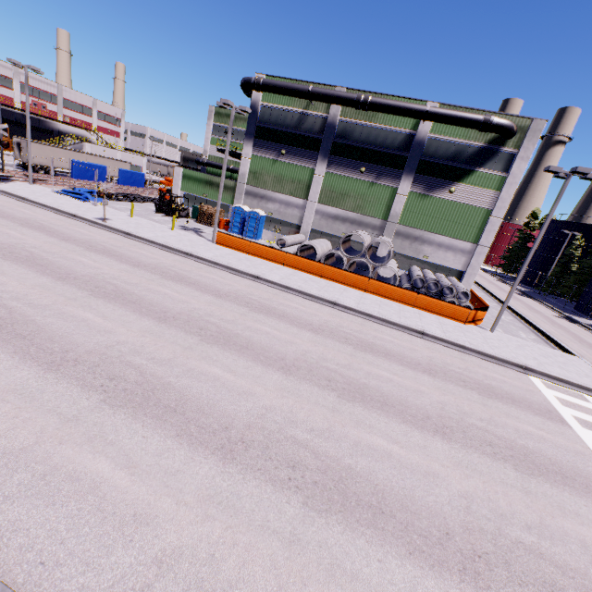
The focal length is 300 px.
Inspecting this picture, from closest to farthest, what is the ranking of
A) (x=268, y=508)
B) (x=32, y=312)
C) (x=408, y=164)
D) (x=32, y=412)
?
(x=268, y=508) < (x=32, y=412) < (x=32, y=312) < (x=408, y=164)

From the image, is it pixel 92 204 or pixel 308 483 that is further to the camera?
pixel 92 204

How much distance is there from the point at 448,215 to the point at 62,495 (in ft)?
96.6

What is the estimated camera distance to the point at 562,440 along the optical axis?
388 inches

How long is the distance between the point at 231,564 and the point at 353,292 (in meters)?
16.8

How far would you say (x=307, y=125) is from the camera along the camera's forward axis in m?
28.2

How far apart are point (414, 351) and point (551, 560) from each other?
851 centimetres

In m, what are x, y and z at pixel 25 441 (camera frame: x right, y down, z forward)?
(-5.02, 2.71, 5.50)

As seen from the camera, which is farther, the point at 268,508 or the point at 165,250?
the point at 165,250

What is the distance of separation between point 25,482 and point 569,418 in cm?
1641

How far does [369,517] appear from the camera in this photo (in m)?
5.73

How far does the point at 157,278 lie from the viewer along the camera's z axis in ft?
47.8

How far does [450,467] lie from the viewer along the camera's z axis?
748 cm

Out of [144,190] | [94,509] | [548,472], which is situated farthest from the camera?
[144,190]

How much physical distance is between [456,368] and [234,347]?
9.83 meters

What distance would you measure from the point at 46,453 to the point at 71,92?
293 feet

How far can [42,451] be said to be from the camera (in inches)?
212

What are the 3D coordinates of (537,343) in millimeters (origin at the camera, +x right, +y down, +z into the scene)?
(17148, 3377, 20984)

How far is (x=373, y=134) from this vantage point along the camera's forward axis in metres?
26.7

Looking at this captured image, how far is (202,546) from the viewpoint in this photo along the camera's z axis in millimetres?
4633

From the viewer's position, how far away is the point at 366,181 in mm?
27656

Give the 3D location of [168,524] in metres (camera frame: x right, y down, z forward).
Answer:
(-2.06, 3.71, 4.79)

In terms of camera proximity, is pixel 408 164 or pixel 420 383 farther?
pixel 408 164
